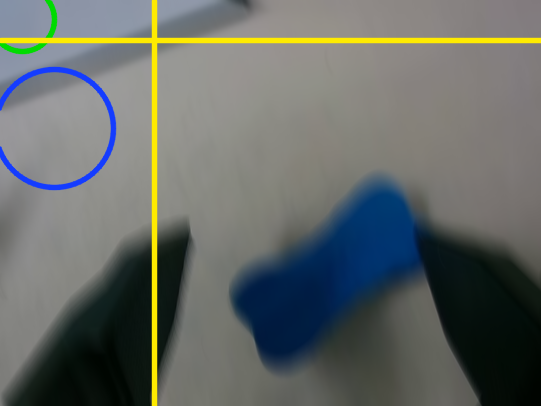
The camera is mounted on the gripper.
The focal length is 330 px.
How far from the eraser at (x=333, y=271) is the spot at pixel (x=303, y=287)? Roughly 1.2 cm.
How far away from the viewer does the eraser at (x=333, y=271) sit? Roughly 12.2 cm.
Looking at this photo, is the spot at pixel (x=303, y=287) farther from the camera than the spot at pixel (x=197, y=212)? No.
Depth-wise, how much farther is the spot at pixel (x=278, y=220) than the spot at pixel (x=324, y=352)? Roughly 3.6 cm.
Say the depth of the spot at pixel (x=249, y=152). Roughly 16.6 cm.
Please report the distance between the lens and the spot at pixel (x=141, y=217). Roughly 16.6 cm.
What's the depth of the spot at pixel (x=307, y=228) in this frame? Roughly 13.8 cm.
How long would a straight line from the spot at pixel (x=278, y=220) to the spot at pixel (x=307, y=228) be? Roughly 1.4 cm.
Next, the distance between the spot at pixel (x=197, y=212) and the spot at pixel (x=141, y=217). Roughly 3.0 cm.
